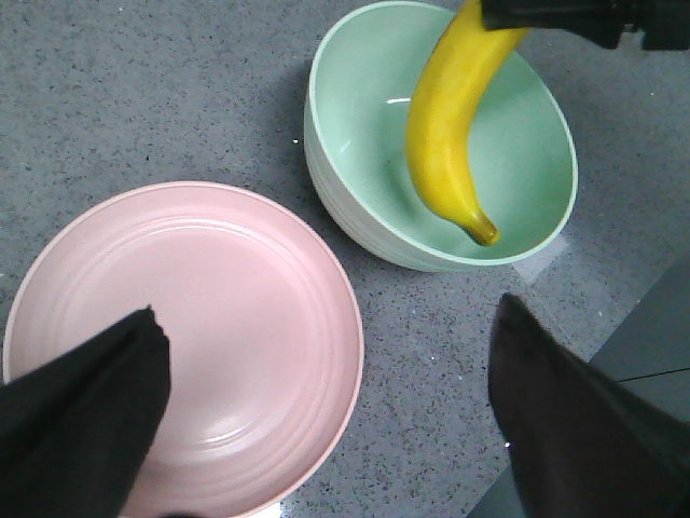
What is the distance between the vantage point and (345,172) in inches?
15.68

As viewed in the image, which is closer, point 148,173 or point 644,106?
point 148,173

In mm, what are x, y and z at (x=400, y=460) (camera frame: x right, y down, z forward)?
(35, 146, 345)

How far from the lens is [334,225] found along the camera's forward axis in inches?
15.54

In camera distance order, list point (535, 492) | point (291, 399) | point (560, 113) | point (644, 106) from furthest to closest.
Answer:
point (644, 106)
point (560, 113)
point (291, 399)
point (535, 492)

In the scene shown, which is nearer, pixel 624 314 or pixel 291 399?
pixel 291 399

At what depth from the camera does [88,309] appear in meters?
0.307

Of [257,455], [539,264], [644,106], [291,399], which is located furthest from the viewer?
[644,106]

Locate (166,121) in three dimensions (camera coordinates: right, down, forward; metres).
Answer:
(-0.128, -0.081, 0.379)

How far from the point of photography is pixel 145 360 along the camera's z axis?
0.094m

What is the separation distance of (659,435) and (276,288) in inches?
11.69

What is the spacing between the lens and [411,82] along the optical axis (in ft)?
1.383

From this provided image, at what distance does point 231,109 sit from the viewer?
402mm

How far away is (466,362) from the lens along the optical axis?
0.391 metres

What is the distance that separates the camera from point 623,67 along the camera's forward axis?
2.014 ft

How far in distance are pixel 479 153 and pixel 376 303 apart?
0.148m

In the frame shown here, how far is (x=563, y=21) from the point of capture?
0.913 ft

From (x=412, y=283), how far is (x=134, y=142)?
8.73 inches

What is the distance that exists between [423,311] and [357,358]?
8.1 cm

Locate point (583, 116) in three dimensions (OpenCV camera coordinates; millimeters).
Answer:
(247, -124, 553)

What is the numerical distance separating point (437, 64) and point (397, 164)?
0.382ft

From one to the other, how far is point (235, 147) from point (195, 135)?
2.9cm

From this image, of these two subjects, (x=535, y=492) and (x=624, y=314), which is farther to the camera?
(x=624, y=314)
